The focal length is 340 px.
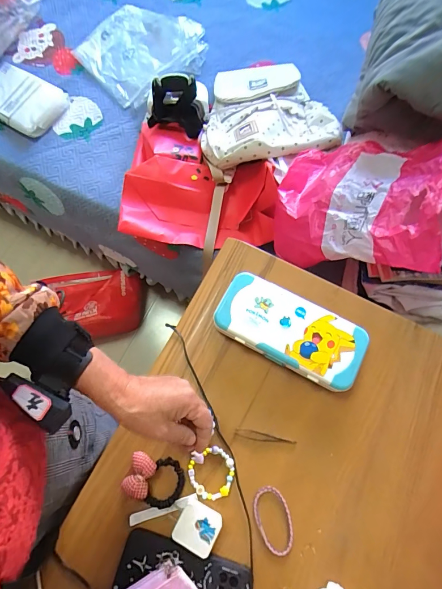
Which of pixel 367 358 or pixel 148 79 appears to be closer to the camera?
pixel 367 358

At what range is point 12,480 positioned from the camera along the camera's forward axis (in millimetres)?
320

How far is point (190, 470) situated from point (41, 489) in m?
0.178

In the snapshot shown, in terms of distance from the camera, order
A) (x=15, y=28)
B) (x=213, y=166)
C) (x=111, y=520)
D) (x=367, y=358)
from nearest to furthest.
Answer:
(x=111, y=520) → (x=367, y=358) → (x=213, y=166) → (x=15, y=28)

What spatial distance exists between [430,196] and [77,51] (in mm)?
1019

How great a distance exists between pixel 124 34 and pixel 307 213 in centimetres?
86.1

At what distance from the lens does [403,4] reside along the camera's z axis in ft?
1.930

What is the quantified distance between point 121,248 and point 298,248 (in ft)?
1.977

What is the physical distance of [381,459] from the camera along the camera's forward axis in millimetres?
456

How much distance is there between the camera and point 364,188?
0.585m

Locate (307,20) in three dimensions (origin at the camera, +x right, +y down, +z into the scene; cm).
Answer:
(25.6, -81.1, 100.1)

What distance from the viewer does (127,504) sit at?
44.3 centimetres

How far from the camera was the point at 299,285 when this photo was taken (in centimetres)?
52.9

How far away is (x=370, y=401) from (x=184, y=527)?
0.297 meters

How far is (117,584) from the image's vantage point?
412 millimetres

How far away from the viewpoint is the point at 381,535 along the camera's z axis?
0.426m

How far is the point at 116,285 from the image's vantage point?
1.203 metres

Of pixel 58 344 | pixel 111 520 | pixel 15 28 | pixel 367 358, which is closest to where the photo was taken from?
pixel 58 344

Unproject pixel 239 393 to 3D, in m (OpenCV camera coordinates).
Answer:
(0.027, 0.143, 0.487)

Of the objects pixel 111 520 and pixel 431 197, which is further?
pixel 431 197

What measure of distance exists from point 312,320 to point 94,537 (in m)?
0.404

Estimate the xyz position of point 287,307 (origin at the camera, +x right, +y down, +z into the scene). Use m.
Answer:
(0.093, 0.018, 0.478)

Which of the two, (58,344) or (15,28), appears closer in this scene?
(58,344)
